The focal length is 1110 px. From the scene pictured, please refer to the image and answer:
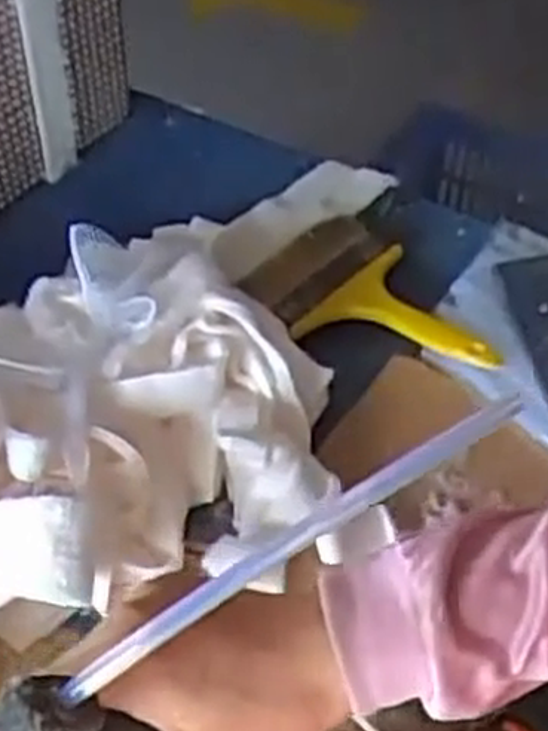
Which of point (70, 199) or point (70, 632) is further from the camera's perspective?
point (70, 199)

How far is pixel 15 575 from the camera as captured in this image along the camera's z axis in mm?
657

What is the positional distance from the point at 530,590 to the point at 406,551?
0.046 meters

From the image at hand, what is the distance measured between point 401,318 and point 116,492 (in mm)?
285

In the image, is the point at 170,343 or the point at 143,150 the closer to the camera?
the point at 170,343

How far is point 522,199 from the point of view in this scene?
1609mm

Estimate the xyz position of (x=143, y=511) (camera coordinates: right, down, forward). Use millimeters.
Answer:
(-89, 100, 752)

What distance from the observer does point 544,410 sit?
0.828 metres

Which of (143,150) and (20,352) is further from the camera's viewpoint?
(143,150)

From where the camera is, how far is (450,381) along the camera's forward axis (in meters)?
0.882

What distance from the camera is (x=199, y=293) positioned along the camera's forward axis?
0.823 meters

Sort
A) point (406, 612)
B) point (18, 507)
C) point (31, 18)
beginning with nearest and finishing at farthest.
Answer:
point (406, 612), point (18, 507), point (31, 18)

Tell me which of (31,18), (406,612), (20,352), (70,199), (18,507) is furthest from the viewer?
(70,199)

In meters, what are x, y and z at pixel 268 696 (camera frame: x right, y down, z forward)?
(-0.002, 0.116, 0.380)

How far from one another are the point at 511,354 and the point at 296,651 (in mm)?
513

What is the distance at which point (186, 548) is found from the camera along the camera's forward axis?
30.28 inches

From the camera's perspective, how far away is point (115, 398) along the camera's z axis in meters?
0.776

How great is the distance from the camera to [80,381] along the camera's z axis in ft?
2.470

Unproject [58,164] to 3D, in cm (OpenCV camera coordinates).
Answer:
(-20.0, -18.3, 105.8)

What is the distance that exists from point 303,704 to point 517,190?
1314mm

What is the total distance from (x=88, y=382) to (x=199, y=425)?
0.088 meters

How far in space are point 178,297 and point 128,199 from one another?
0.307 m

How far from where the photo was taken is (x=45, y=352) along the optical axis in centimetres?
75.0
